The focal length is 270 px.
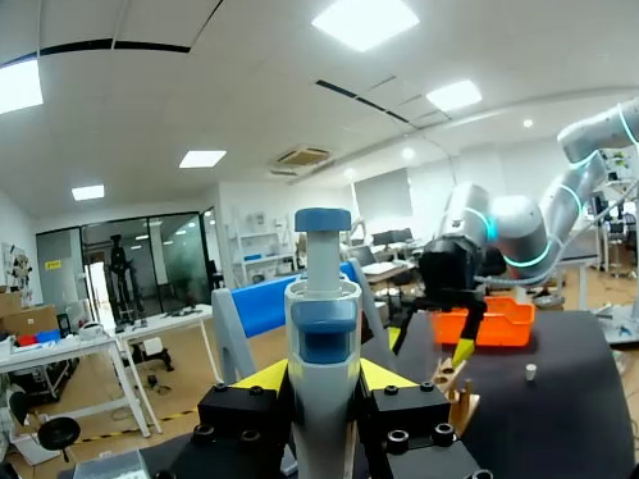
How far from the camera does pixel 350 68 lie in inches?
85.21

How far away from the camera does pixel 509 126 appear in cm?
335.1

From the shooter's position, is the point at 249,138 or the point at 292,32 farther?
the point at 249,138

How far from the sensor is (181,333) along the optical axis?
3936 millimetres

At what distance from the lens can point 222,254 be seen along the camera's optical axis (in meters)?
5.105

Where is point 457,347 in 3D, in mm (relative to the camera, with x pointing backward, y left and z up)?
(-292, -175, -134)

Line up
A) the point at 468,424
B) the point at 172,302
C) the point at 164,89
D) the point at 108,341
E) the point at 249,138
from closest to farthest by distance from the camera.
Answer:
1. the point at 468,424
2. the point at 108,341
3. the point at 164,89
4. the point at 249,138
5. the point at 172,302

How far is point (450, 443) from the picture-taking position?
0.065m

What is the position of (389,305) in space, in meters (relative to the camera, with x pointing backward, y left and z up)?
(-2.876, -0.781, -0.724)

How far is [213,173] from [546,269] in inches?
191.46

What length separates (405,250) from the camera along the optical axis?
541.0cm

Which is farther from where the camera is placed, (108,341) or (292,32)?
(292,32)

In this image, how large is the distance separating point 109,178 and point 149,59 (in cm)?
270.1

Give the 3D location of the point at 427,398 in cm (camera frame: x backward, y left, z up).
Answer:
(-8.4, -4.1, -5.9)

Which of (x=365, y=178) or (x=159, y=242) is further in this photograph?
(x=365, y=178)

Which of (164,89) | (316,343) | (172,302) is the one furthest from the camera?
(172,302)

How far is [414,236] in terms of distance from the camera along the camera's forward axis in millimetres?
5699

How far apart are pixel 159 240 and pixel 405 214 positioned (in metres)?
5.415

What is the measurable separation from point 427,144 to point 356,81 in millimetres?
2352

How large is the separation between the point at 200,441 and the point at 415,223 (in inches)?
235.01

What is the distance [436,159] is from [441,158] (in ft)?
0.386

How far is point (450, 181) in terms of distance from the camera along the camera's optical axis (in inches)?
195.92

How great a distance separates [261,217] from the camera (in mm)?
5105
